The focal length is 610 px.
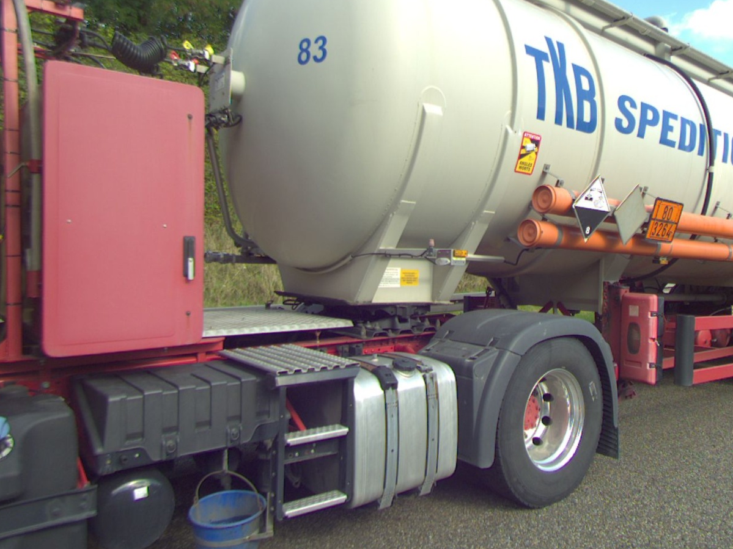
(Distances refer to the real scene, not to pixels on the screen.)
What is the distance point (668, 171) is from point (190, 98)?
12.2ft

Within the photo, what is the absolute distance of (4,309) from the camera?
2.36m

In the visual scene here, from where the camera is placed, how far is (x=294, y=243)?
377 cm

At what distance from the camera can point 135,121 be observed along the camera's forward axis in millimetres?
2479

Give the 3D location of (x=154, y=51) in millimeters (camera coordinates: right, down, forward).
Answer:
(-952, -972, 2797)

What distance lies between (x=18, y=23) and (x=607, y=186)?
3.15 meters

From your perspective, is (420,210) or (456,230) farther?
(456,230)

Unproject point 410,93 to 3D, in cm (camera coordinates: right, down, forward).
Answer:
(23, -91, 311)

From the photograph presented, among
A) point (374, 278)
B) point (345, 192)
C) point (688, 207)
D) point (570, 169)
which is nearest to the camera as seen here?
point (345, 192)

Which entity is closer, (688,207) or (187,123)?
(187,123)

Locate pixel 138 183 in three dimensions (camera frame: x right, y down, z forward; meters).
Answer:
(-0.91, -0.35, 2.50)

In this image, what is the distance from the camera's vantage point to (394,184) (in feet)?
10.7

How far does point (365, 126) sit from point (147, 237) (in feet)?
4.03

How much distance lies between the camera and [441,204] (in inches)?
140

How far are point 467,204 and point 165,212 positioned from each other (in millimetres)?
1812

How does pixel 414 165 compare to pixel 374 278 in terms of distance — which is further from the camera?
pixel 374 278

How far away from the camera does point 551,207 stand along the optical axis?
11.9ft

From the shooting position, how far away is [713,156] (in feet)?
16.4

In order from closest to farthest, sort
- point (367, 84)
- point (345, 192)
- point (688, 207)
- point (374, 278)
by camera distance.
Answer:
point (367, 84)
point (345, 192)
point (374, 278)
point (688, 207)

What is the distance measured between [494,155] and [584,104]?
91 cm

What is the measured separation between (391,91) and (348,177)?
1.63 feet

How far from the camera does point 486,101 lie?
11.2 ft

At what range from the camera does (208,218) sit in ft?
8.75
